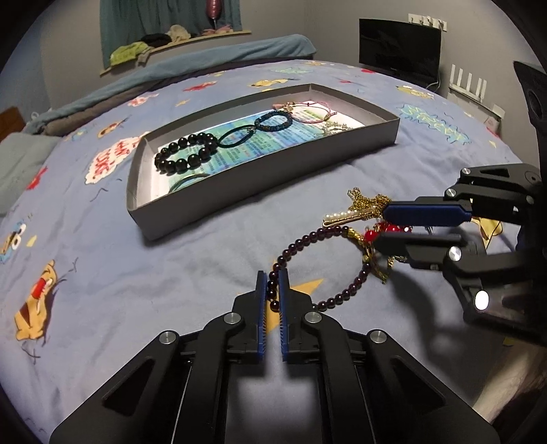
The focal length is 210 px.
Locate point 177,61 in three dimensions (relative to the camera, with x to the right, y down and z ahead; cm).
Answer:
(-50.9, -86.6, 77.1)

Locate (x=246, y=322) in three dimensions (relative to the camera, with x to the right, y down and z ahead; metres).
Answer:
(-0.011, 0.040, 0.079)

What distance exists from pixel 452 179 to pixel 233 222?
231 mm

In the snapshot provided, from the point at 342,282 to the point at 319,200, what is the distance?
69mm

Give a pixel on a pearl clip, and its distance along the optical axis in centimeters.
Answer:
(342, 219), 14.6 centimeters

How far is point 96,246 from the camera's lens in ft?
0.501

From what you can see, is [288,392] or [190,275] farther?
[190,275]

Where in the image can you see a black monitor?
(398, 51)

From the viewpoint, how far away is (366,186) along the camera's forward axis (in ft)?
0.545

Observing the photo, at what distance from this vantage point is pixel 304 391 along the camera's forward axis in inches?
3.19

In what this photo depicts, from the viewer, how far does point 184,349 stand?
0.065 metres

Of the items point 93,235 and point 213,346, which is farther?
point 93,235

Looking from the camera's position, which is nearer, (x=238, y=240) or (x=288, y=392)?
(x=288, y=392)

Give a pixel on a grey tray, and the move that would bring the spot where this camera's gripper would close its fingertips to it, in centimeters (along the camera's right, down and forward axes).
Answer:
(274, 178), offset (0.1, -7.4, 4.0)

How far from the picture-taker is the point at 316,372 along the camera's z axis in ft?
0.285

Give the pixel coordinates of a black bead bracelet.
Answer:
(186, 152)

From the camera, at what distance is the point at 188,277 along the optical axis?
127mm

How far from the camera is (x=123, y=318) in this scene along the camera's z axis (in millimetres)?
103

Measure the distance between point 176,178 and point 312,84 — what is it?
0.276 metres

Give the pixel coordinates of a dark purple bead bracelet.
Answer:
[309, 241]

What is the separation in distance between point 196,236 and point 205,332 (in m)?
0.094

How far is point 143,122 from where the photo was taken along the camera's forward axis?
39.5 centimetres
